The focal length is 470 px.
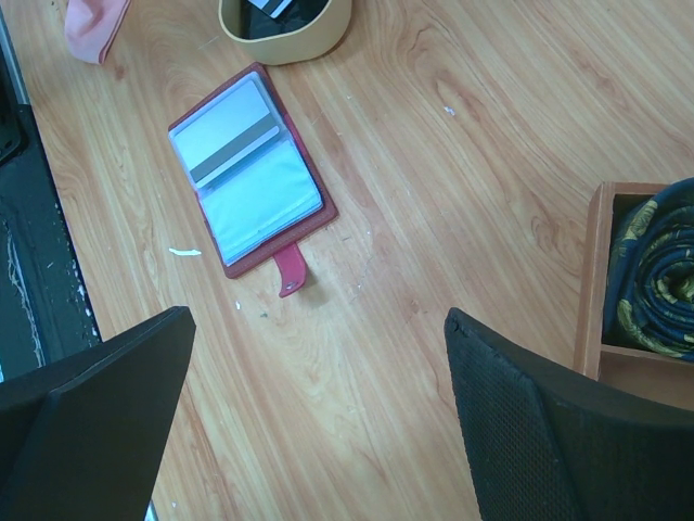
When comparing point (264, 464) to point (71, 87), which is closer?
point (264, 464)

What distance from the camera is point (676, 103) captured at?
0.294 meters

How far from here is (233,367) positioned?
14.31 inches

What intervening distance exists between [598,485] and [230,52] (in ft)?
1.422

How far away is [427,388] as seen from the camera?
31.5 centimetres

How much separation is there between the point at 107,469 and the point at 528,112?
32.1 cm

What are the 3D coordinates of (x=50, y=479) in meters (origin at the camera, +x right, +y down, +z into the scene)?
(-0.049, 0.036, 0.076)

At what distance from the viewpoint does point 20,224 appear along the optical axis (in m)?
0.464

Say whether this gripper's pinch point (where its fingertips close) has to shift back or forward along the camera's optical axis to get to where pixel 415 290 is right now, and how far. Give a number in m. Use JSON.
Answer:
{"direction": "forward", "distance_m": 0.179}

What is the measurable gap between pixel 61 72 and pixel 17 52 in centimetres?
8.2

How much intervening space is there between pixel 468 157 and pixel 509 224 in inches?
2.16

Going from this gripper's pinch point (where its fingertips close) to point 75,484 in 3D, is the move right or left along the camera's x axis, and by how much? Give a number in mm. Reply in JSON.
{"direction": "left", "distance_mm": 39}

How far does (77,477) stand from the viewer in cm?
8.4

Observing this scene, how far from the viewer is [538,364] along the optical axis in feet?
0.323

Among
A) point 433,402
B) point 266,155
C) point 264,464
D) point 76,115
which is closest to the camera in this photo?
point 433,402

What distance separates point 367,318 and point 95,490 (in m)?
0.254

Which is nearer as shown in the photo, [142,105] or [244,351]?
[244,351]

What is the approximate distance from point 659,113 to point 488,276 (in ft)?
0.479

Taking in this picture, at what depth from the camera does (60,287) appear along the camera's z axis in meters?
0.435

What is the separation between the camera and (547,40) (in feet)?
1.068

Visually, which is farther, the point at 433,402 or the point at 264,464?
the point at 264,464

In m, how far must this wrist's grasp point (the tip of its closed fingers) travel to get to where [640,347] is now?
0.185

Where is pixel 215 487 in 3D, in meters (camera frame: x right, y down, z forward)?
(-0.101, 0.174, 0.353)

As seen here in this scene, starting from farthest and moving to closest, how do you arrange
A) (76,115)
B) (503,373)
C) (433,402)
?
(76,115)
(433,402)
(503,373)

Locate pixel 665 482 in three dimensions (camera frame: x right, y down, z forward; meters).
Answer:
(0.036, 0.025, 0.054)

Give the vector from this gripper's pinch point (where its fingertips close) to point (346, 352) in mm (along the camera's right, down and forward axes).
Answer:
(10, 47, 188)

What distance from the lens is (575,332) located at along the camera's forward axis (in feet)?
0.961
